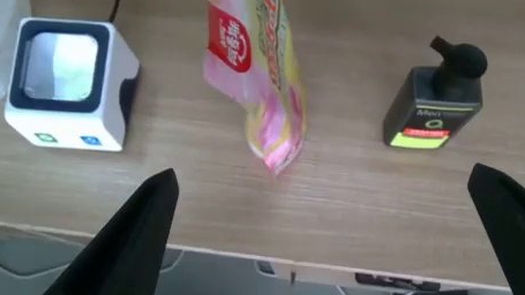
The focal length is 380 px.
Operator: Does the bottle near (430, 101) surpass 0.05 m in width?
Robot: yes
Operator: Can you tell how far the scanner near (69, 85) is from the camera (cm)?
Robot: approx. 35.0 cm
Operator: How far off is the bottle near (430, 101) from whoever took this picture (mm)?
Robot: approx. 309 mm
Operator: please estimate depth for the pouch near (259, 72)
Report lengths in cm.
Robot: approx. 23.7 cm
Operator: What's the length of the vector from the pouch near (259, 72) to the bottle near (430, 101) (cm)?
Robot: approx. 15.3 cm
